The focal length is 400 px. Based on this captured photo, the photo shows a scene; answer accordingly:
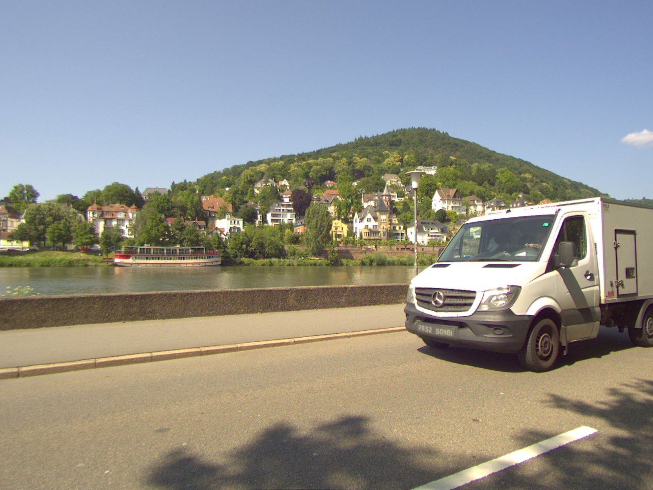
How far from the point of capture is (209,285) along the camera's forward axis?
31.6 feet

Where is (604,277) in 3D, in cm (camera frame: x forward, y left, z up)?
(654, -432, -50)

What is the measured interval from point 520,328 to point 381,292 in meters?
6.57

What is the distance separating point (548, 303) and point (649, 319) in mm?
3432

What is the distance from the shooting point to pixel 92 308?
7.94m

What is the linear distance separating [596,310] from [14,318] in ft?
33.0

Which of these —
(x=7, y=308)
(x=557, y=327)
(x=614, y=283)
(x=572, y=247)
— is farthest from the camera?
(x=7, y=308)

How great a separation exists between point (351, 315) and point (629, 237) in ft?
17.7

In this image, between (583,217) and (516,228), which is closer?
(583,217)

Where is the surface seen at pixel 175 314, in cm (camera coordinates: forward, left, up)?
(883, 340, -149)

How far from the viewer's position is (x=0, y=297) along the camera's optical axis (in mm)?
7086

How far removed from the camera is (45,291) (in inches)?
302

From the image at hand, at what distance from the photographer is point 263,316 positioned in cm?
900

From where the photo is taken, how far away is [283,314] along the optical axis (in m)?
9.30

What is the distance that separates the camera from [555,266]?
593cm

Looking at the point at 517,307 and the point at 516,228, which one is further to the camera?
the point at 516,228

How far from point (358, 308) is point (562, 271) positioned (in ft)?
17.5

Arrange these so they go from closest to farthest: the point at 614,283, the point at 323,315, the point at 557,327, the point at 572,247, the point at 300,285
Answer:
1. the point at 557,327
2. the point at 572,247
3. the point at 614,283
4. the point at 323,315
5. the point at 300,285

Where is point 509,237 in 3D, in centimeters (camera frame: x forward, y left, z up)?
(816, -360, 15)

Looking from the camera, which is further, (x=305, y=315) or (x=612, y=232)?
(x=305, y=315)

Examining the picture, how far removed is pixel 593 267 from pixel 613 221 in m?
1.13

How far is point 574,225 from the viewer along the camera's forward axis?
7392 millimetres

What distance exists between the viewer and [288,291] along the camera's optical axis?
410 inches
